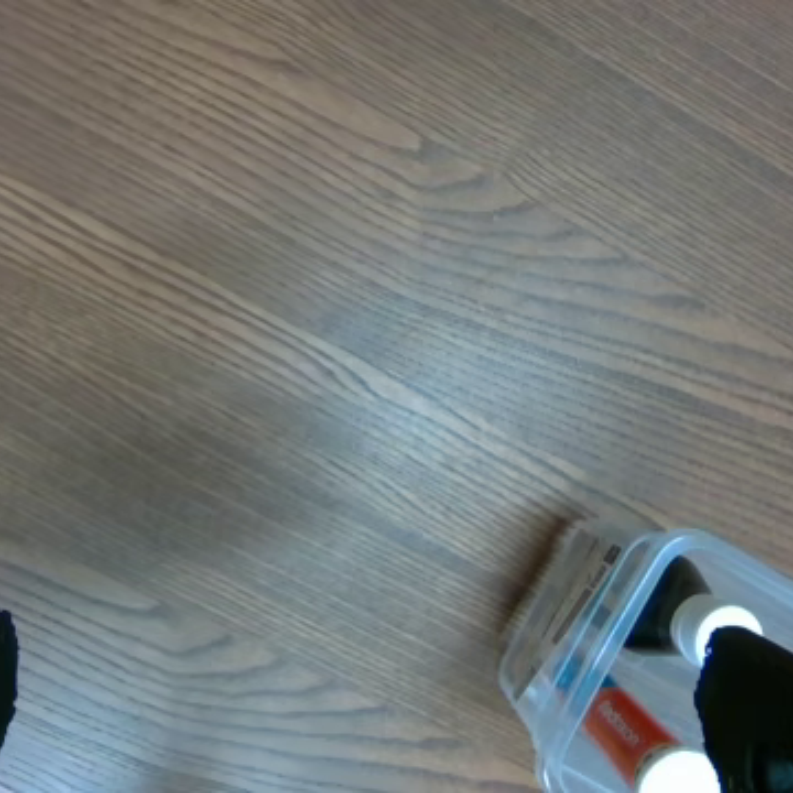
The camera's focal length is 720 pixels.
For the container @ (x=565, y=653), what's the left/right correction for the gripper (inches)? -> 3.9 to the right
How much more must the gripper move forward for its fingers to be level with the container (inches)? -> 7.0
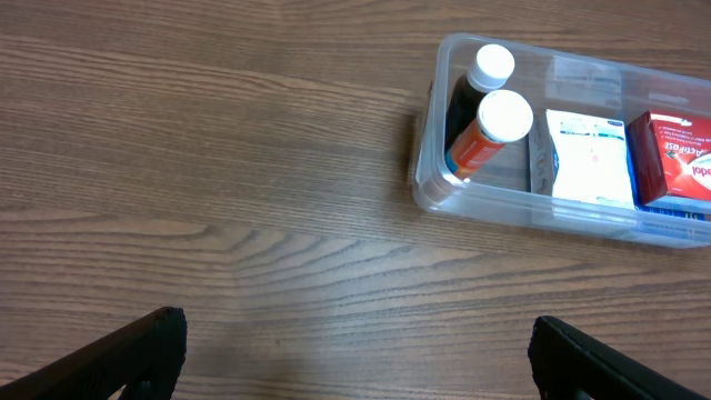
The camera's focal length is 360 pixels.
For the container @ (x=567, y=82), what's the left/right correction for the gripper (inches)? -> 7.3 to the right
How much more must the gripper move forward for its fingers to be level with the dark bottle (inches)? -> 7.9
